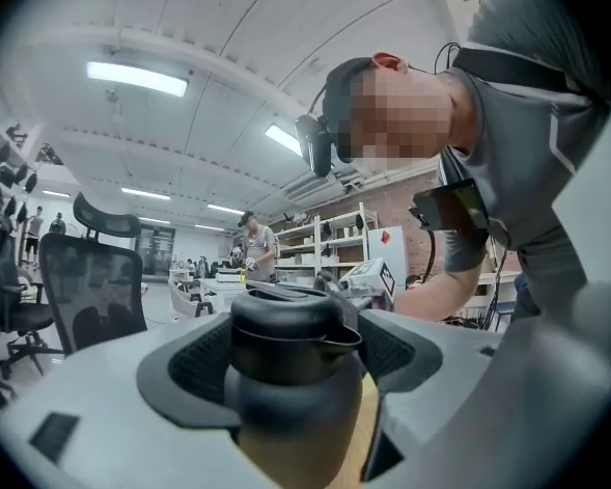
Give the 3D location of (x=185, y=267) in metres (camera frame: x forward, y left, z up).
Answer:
(4.543, 4.147, -0.829)

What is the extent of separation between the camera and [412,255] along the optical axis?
8.141 ft

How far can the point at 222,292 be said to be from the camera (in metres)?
1.19

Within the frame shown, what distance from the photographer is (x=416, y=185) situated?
245.4cm

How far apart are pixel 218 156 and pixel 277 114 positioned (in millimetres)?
1439

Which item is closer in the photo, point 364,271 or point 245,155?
point 364,271

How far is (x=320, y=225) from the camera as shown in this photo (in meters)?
3.17

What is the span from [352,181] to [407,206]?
114.4 cm

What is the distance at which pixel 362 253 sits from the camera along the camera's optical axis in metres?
3.06

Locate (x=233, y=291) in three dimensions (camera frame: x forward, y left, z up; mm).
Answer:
(1265, 622, -415)

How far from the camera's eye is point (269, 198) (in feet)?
13.72

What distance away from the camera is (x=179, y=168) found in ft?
8.31

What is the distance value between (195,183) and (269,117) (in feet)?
8.74

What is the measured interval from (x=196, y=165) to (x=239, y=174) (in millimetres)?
901

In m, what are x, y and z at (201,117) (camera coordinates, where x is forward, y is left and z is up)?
(1.531, 1.423, 1.768)

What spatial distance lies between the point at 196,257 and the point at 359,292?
19.668 feet

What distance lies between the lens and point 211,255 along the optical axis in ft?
16.49

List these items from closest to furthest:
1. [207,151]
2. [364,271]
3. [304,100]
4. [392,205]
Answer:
1. [364,271]
2. [304,100]
3. [207,151]
4. [392,205]

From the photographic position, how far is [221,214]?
485.7 cm

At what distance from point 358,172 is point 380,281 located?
124.15 inches

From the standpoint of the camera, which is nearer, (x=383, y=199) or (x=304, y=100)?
(x=304, y=100)

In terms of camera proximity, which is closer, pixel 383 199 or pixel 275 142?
pixel 275 142

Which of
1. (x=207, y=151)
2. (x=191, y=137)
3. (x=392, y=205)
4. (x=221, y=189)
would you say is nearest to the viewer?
(x=191, y=137)
